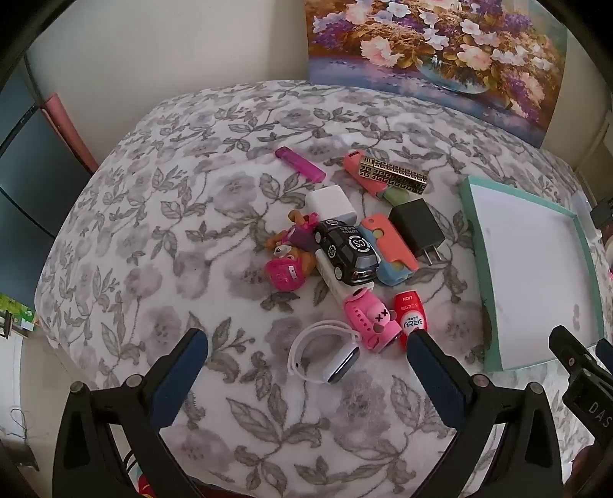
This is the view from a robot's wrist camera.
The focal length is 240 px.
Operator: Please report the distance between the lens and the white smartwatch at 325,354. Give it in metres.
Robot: Approximately 0.195 m.
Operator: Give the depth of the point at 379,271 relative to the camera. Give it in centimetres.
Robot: Approximately 20.9 cm.
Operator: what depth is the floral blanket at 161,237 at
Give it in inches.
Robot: Approximately 10.5 in.
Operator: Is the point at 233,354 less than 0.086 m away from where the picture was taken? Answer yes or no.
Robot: No.
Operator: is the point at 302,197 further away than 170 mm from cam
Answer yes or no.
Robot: Yes.
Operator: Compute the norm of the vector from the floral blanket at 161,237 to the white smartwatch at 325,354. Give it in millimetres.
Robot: Approximately 248 mm.
